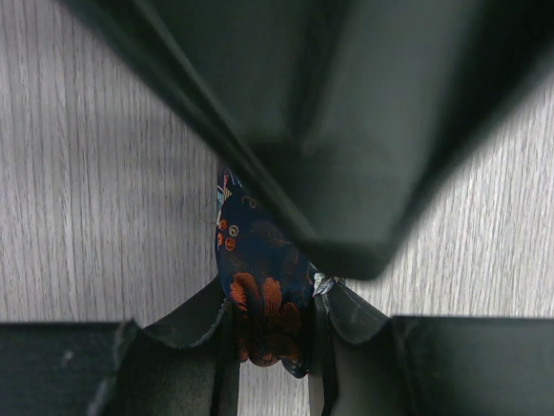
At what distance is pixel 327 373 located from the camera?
0.077 metres

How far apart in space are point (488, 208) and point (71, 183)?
0.568 ft

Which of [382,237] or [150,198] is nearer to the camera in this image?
[382,237]

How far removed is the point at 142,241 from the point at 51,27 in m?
0.087

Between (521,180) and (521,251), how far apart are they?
32mm

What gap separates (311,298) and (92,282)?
0.327ft

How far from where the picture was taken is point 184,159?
0.149 meters

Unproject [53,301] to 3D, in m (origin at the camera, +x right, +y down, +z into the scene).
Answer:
(-0.091, 0.038, 0.154)

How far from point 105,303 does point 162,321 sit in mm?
89

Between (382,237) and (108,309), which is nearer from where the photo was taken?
(382,237)

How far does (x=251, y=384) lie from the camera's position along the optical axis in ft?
0.534

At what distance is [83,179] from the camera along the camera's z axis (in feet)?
0.487

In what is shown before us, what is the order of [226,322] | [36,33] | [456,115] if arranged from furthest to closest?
[36,33], [226,322], [456,115]

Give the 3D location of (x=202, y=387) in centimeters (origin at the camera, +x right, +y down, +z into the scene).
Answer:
(-1.2, 2.8, 5.8)

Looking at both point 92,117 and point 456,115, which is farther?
point 92,117

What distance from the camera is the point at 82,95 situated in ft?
0.475

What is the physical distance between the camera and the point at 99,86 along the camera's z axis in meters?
0.144

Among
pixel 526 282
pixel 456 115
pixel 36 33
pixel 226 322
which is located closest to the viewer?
pixel 456 115

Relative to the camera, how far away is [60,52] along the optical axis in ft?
0.467

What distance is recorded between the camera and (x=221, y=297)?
9.7 centimetres

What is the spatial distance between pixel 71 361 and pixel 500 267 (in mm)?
177

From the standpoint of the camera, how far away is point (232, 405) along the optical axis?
0.095 m

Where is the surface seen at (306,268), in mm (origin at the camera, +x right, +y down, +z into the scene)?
(7, 15, 94)
